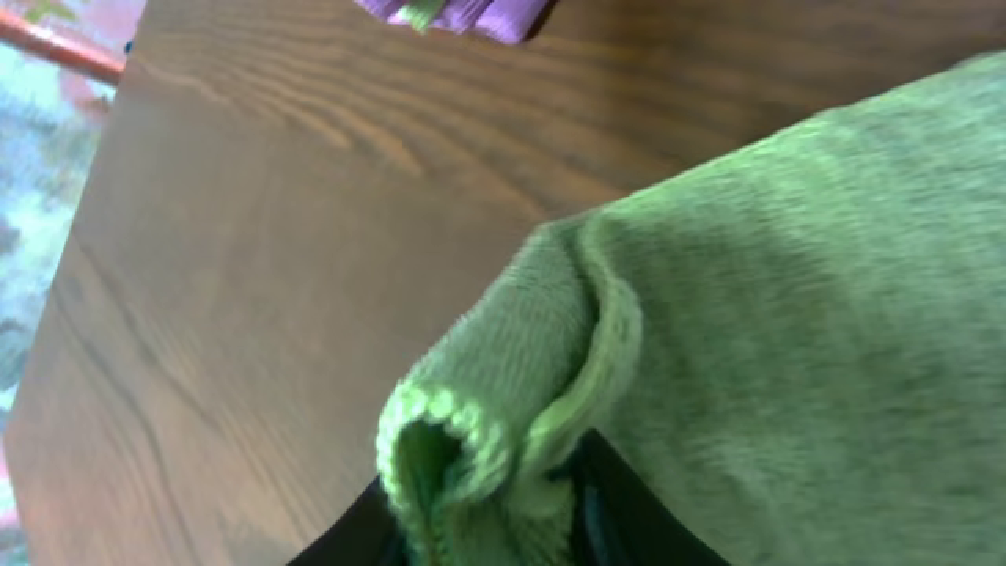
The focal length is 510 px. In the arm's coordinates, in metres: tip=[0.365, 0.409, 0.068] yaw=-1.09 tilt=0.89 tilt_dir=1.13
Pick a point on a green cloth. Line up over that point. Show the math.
Green cloth: pixel (748, 319)
Where the gripper would land: (648, 444)
Gap right in the picture ≈ 0.035 m
Gap up in the picture ≈ 0.032 m
Picture right, in the arm's axes = (cos(yaw), sin(yaw)) = (cos(-1.09), sin(-1.09)) = (0.462, -0.887)
Picture up, in the arm's axes = (-sin(yaw), cos(yaw)) = (0.887, 0.462)
Move = gap right * picture right + gap up * picture up = 0.035 * (0.462, -0.887) + 0.032 * (0.887, 0.462) = (0.045, -0.016) m
Target = tip + move = (0.365, 0.409) + (0.045, -0.016) = (0.410, 0.393) m
Distance to move = sqrt(0.045^2 + (-0.016)^2) = 0.048 m
Already lined up (within 0.02 m)? 0.048 >= 0.02, so no
